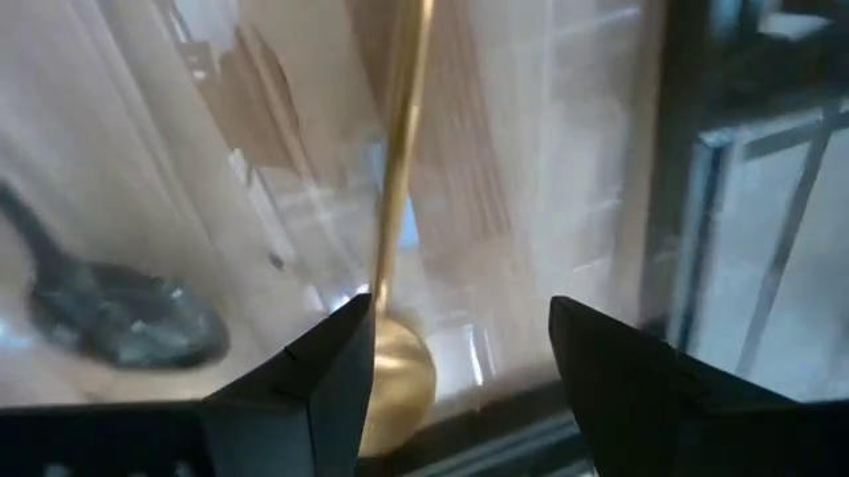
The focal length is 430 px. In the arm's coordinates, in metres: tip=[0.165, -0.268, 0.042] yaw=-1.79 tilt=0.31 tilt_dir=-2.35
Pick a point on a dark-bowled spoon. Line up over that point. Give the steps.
Dark-bowled spoon: pixel (120, 316)
Going straight down, the gripper lands at: (424, 219)
Error right in the picture: about -0.104 m
Error up in the picture: about -0.022 m
Picture right, in the arm's axes = (cos(yaw), sin(yaw)) = (cos(-1.79), sin(-1.79)) = (-0.217, -0.976)
Picture up, in the arm's axes = (-sin(yaw), cos(yaw)) = (0.976, -0.217)
Move = error right * picture right + error up * picture up = -0.104 * (-0.217, -0.976) + (-0.022) * (0.976, -0.217) = (0.001, 0.106) m
New position = tip + move = (0.165, -0.268) + (0.001, 0.106) = (0.166, -0.162) m
Length of the move = sqrt(0.001^2 + 0.106^2) = 0.106 m
Lined up before moving (within 0.02 m)? 0.106 >= 0.02, so no
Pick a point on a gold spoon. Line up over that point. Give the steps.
Gold spoon: pixel (402, 398)
Going straight down, the gripper lands at: (424, 219)
Error right in the picture: about -0.012 m
Error up in the picture: about -0.088 m
Picture right, in the arm's axes = (cos(yaw), sin(yaw)) = (cos(-1.79), sin(-1.79)) = (-0.217, -0.976)
Picture up, in the arm's axes = (-sin(yaw), cos(yaw)) = (0.976, -0.217)
Move = error right * picture right + error up * picture up = -0.012 * (-0.217, -0.976) + (-0.088) * (0.976, -0.217) = (-0.083, 0.031) m
New position = tip + move = (0.165, -0.268) + (-0.083, 0.031) = (0.082, -0.237) m
Length of the move = sqrt((-0.083)^2 + 0.031^2) = 0.089 m
Lined up before moving (within 0.02 m)? 0.089 >= 0.02, so no
